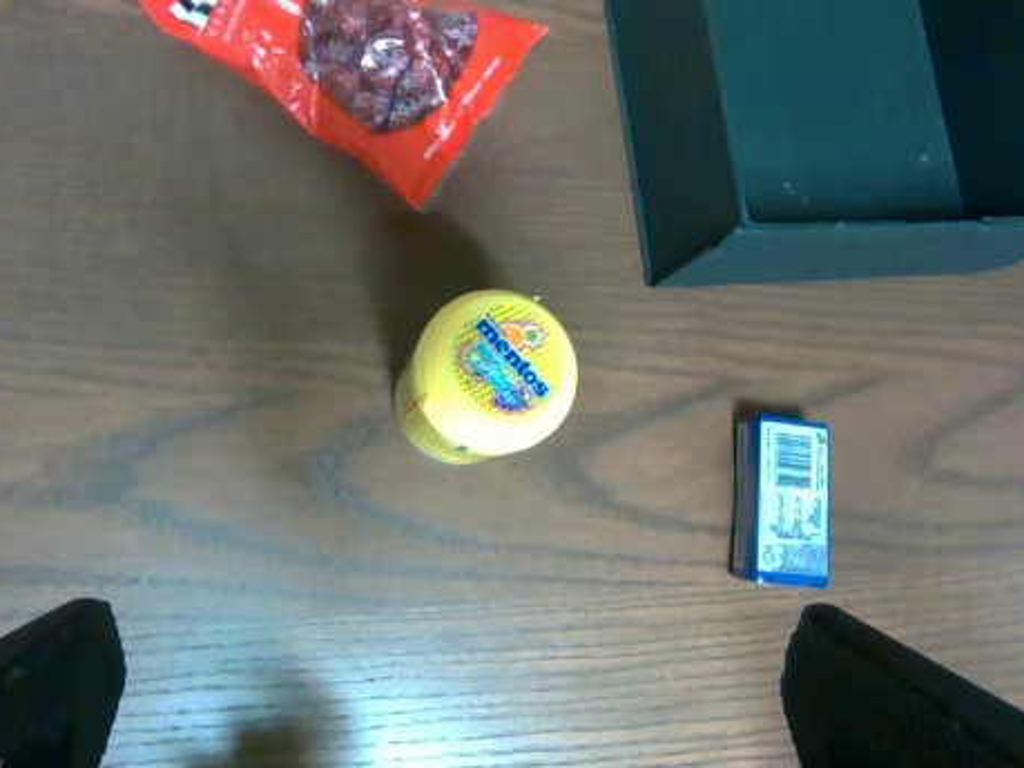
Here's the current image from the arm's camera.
<question>The small blue box seen at (781,443): how long?
[A] 7.5 centimetres [B] 16.4 centimetres</question>
<answer>A</answer>
<question>How broad is the small blue box seen at (781,443)?
[A] 1.6 centimetres [B] 2.6 centimetres [C] 4.1 centimetres</question>
<answer>C</answer>
<question>how far between the red snack packet seen at (384,68) and the small blue box seen at (781,443)
[A] 12.5 centimetres [B] 24.7 centimetres</question>
<answer>B</answer>
